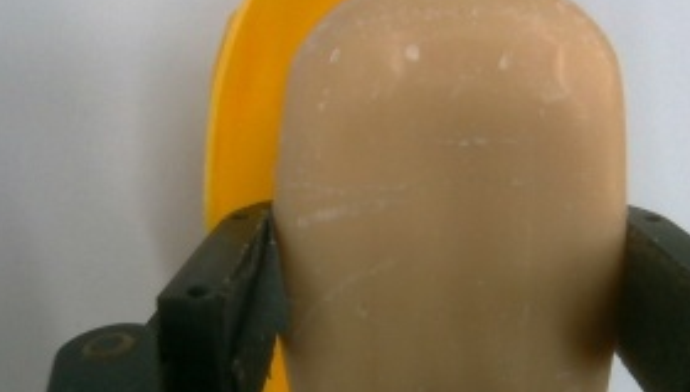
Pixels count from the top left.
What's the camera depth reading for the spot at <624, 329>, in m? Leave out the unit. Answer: 0.085
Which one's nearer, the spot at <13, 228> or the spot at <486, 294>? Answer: spot at <486, 294>
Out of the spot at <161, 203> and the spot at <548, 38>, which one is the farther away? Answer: spot at <161, 203>
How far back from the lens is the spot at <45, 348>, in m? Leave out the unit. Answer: 0.156
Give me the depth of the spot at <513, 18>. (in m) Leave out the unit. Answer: 0.072
